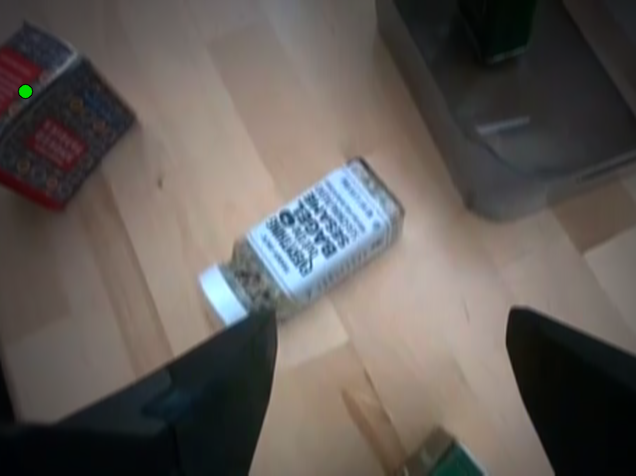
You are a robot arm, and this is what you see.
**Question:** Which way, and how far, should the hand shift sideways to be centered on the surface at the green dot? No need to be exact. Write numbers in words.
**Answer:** Left by eighteen centimetres

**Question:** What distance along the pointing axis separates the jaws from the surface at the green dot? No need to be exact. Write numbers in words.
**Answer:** Fifteen centimetres

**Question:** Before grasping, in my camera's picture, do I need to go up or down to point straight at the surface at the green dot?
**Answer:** Up

